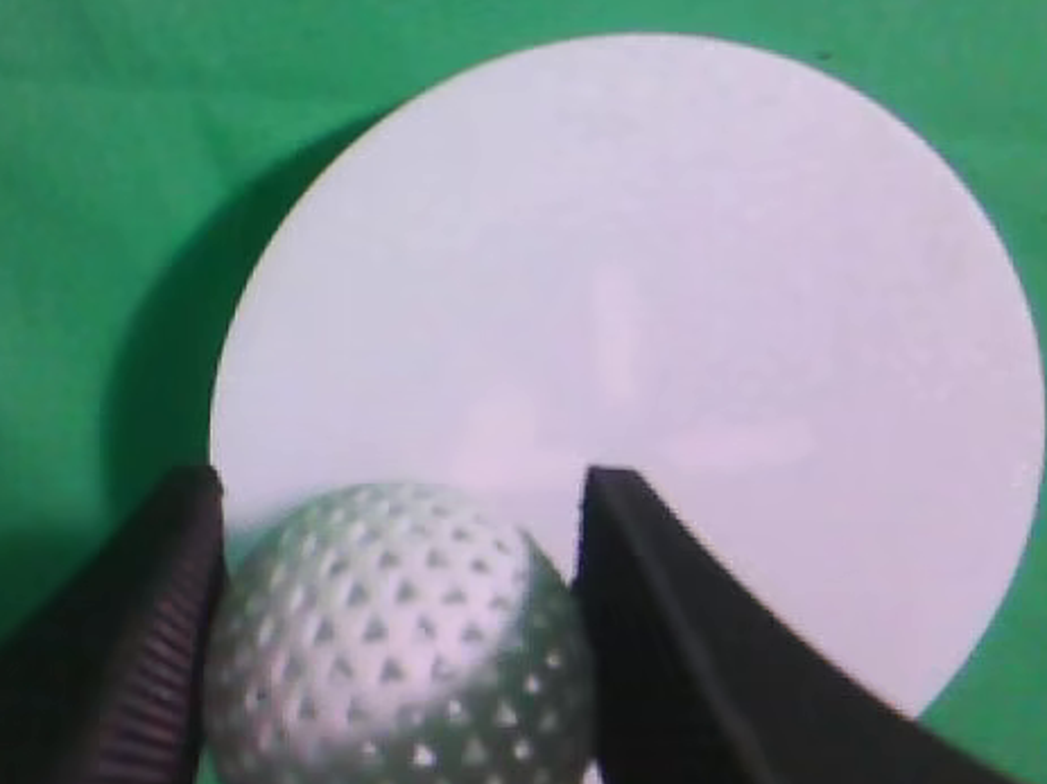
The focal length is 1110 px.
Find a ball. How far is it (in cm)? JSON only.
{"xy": [401, 676], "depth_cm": 9.4}
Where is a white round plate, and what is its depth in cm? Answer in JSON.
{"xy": [663, 256], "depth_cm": 16.1}
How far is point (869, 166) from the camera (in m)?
0.157
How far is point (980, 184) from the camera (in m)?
0.162
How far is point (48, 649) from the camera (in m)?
0.081
